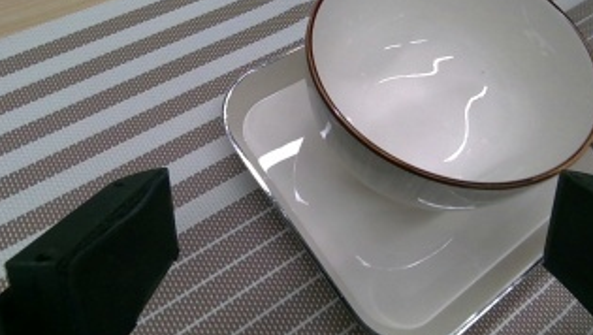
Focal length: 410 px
Q: Which is closer to where the photo was taken from, the square plate located at (375, 270) or the surface at (448, 187)?
A: The surface at (448, 187)
Q: Check whether the distance from the camera to the striped mat located at (64, 117) is below 130 millimetres.
A: No
Q: From this vantage point, how far off is the surface at (140, 113)?
A: ~216 millimetres
